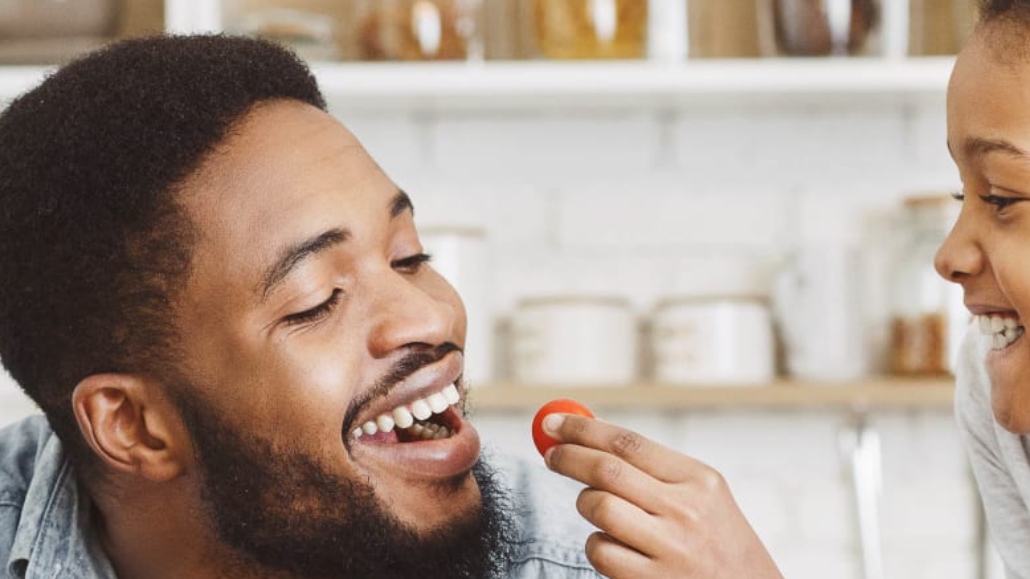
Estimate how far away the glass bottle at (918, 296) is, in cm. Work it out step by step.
Edges: (926, 195), (923, 377)
Actual size ≈ 23.4 cm
Size in the image = √((926 - 923)² + (377 - 195)²) = 182 px
Focal length ≈ 2320 px
Distance = focal length · actual size / size in the image = 2320 · 23.4 / 182 = 298.3 cm
